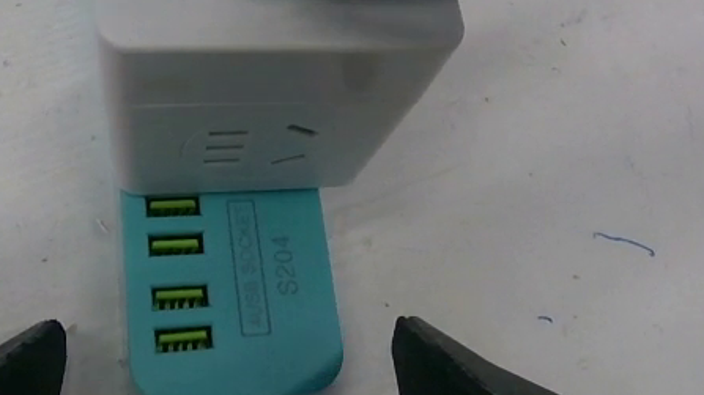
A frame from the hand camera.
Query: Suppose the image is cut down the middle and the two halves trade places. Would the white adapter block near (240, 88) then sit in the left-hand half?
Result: no
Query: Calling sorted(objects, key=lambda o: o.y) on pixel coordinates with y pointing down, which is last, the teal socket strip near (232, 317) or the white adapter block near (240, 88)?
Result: the teal socket strip
